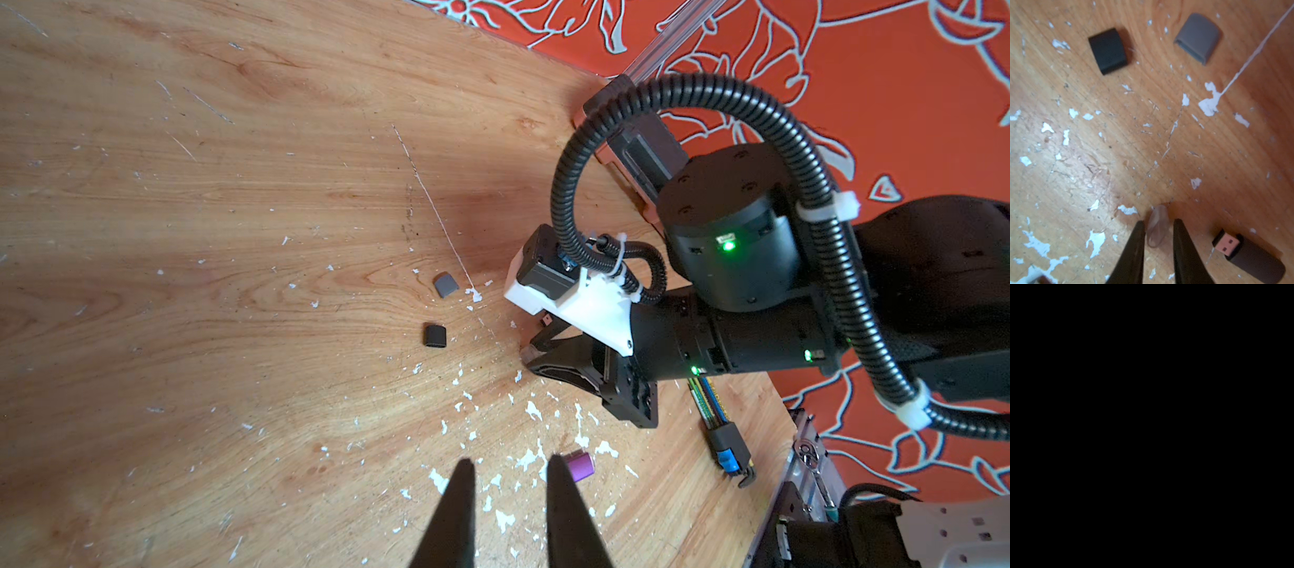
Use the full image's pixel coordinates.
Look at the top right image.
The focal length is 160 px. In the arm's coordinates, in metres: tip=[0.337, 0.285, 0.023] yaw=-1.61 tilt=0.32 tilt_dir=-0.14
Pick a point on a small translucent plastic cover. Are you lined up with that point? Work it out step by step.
Small translucent plastic cover: pixel (1157, 231)
Where the gripper would land: (1161, 228)
Error right in the picture ≈ -0.001 m
Error up in the picture ≈ -0.002 m
Picture right, in the arm's axes = (cos(yaw), sin(yaw)) = (cos(-1.61), sin(-1.61)) = (-0.039, -0.999)
Picture up, in the arm's axes = (-sin(yaw), cos(yaw)) = (0.999, -0.039)
Move = error right * picture right + error up * picture up = -0.001 * (-0.039, -0.999) + (-0.002) * (0.999, -0.039) = (-0.002, 0.001) m
Goal = tip + move = (0.337, 0.285) + (-0.002, 0.001) = (0.335, 0.286) m
Length of the move = sqrt((-0.002)^2 + 0.001^2) = 0.002 m
Lined up (within 0.02 m)? 0.002 < 0.02, so yes
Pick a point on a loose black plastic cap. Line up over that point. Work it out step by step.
Loose black plastic cap: pixel (1108, 50)
Where the gripper would land: (1161, 228)
Error right in the picture ≈ -0.027 m
Error up in the picture ≈ 0.092 m
Picture right, in the arm's axes = (cos(yaw), sin(yaw)) = (cos(-1.61), sin(-1.61)) = (-0.039, -0.999)
Picture up, in the arm's axes = (-sin(yaw), cos(yaw)) = (0.999, -0.039)
Move = error right * picture right + error up * picture up = -0.027 * (-0.039, -0.999) + 0.092 * (0.999, -0.039) = (0.093, 0.023) m
Goal = tip + move = (0.337, 0.285) + (0.093, 0.023) = (0.430, 0.308) m
Length of the move = sqrt(0.093^2 + 0.023^2) = 0.096 m
Already lined up (within 0.02 m)? 0.096 >= 0.02, so no
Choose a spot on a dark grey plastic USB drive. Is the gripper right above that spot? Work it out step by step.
Dark grey plastic USB drive: pixel (1255, 260)
Where the gripper would land: (1161, 228)
Error right in the picture ≈ 0.060 m
Error up in the picture ≈ -0.022 m
Picture right, in the arm's axes = (cos(yaw), sin(yaw)) = (cos(-1.61), sin(-1.61)) = (-0.039, -0.999)
Picture up, in the arm's axes = (-sin(yaw), cos(yaw)) = (0.999, -0.039)
Move = error right * picture right + error up * picture up = 0.060 * (-0.039, -0.999) + (-0.022) * (0.999, -0.039) = (-0.024, -0.059) m
Goal = tip + move = (0.337, 0.285) + (-0.024, -0.059) = (0.313, 0.226) m
Length of the move = sqrt((-0.024)^2 + (-0.059)^2) = 0.064 m
Lined up (within 0.02 m)? 0.064 >= 0.02, so no
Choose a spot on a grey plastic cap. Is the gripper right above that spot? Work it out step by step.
Grey plastic cap: pixel (1198, 37)
Where the gripper would land: (1161, 228)
Error right in the picture ≈ 0.018 m
Error up in the picture ≈ 0.100 m
Picture right, in the arm's axes = (cos(yaw), sin(yaw)) = (cos(-1.61), sin(-1.61)) = (-0.039, -0.999)
Picture up, in the arm's axes = (-sin(yaw), cos(yaw)) = (0.999, -0.039)
Move = error right * picture right + error up * picture up = 0.018 * (-0.039, -0.999) + 0.100 * (0.999, -0.039) = (0.099, -0.022) m
Goal = tip + move = (0.337, 0.285) + (0.099, -0.022) = (0.436, 0.263) m
Length of the move = sqrt(0.099^2 + (-0.022)^2) = 0.101 m
Lined up (within 0.02 m)? 0.101 >= 0.02, so no
